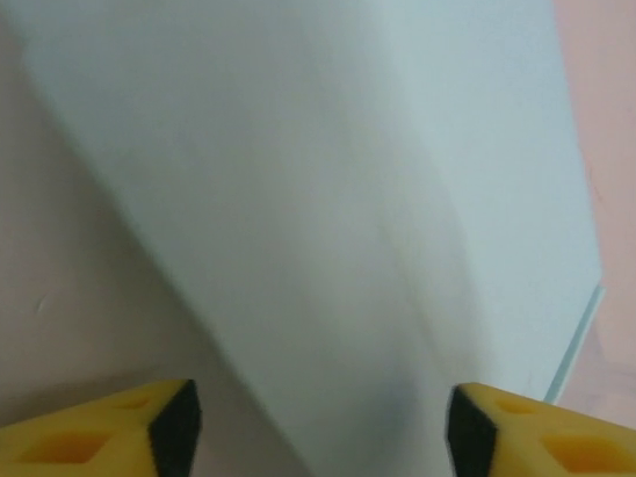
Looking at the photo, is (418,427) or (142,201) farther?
(418,427)

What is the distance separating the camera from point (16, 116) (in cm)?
8.3

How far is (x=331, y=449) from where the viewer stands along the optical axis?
14.1 centimetres

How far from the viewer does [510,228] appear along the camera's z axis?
0.209 meters

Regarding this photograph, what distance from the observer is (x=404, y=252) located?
15.8cm

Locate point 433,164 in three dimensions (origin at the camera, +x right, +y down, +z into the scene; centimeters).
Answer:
(4.2, -2.7, 16.7)

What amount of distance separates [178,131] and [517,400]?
3.50 inches

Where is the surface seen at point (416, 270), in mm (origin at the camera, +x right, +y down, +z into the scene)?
(35, 12, 164)

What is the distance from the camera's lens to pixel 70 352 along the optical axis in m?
0.091

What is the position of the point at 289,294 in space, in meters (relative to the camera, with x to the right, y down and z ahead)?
(-0.008, 0.015, 0.126)

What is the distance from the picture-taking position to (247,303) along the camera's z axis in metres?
0.118

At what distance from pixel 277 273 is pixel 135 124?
0.168 feet

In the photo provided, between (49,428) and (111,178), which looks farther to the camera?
(111,178)

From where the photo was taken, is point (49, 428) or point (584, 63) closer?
point (49, 428)

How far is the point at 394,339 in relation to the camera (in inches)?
6.21

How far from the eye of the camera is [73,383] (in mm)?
91

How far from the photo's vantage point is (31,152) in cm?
8.5

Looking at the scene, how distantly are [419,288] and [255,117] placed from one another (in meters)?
0.087

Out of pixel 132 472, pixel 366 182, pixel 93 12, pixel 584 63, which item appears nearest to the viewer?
pixel 132 472

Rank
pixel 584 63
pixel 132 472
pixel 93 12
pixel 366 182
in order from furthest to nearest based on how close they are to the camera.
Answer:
pixel 584 63, pixel 366 182, pixel 93 12, pixel 132 472

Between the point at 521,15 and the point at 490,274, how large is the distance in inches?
4.80

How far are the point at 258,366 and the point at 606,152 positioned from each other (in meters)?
0.292

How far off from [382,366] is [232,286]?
6.7 cm
